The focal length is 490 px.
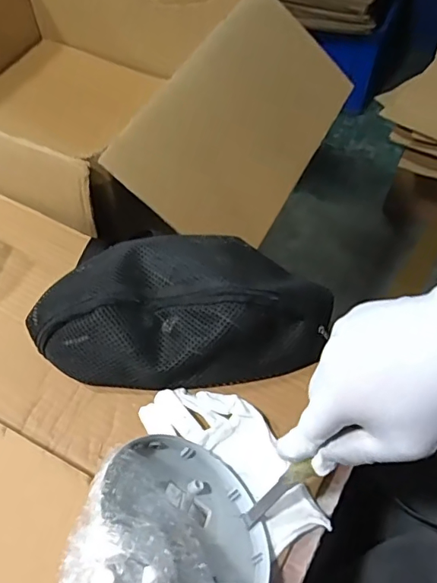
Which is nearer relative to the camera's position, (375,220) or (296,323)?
(296,323)

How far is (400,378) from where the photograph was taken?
0.891 feet

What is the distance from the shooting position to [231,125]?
72.2 centimetres

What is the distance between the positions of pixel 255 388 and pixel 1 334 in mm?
260

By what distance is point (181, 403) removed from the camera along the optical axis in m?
0.425

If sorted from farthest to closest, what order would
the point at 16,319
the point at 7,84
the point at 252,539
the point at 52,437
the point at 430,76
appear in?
the point at 430,76 → the point at 7,84 → the point at 16,319 → the point at 52,437 → the point at 252,539

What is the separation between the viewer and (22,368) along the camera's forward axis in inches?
18.05

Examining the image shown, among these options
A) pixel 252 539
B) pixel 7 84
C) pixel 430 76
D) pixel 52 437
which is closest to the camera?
pixel 252 539

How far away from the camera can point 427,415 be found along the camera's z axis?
0.885ft

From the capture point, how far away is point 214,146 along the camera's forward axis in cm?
74.1

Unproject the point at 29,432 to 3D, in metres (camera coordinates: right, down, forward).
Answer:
(-0.169, 0.126, 0.422)

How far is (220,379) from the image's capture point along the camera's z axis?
443 mm

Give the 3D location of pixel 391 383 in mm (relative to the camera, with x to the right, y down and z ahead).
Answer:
(93, 51, 272)

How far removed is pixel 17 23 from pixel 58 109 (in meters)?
0.224

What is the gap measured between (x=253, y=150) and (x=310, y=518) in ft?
1.726

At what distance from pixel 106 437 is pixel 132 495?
0.120m

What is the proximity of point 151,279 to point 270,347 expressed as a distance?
12.4 cm

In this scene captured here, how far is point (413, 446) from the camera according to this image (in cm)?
27.7

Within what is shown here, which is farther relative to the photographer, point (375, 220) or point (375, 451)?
point (375, 220)

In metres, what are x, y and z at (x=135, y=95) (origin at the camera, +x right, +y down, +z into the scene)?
(-0.135, -0.313, 0.804)

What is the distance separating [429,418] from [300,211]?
4.054 feet

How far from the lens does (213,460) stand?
394 millimetres
